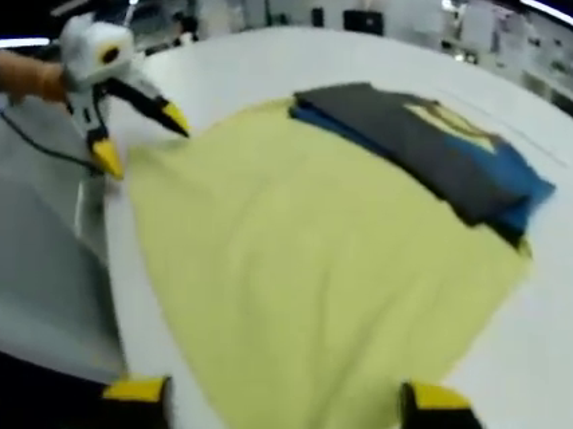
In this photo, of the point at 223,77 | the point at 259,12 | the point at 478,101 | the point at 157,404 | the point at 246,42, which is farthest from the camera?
the point at 259,12

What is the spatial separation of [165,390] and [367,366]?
0.095 metres

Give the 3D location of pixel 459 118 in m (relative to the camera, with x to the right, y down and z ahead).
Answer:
(0.254, -0.149, 0.345)

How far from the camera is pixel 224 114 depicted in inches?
14.73

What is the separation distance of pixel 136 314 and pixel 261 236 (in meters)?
0.100

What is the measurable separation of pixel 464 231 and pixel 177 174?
26.1cm

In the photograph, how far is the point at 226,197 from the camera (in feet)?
0.756

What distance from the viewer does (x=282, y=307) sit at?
0.499ft

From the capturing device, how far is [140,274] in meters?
0.178

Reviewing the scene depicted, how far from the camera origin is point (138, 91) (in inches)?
11.02

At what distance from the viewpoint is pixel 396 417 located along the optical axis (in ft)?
0.327

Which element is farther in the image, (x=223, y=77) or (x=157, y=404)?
(x=223, y=77)

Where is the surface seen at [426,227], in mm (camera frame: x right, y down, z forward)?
(103, 7, 191)

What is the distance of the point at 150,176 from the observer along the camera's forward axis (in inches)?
10.64

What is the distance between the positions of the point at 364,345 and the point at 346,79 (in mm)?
484

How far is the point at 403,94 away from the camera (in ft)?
1.368

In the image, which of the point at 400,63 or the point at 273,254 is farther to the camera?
the point at 400,63

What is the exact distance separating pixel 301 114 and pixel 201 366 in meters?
0.303

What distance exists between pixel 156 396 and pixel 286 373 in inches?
2.71

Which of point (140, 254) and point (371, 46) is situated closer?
point (140, 254)

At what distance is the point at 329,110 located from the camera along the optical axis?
332mm

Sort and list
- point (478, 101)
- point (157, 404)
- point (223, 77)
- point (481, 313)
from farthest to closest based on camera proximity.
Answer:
1. point (223, 77)
2. point (478, 101)
3. point (481, 313)
4. point (157, 404)

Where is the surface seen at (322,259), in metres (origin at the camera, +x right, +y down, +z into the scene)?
(0.023, 0.028, 0.176)
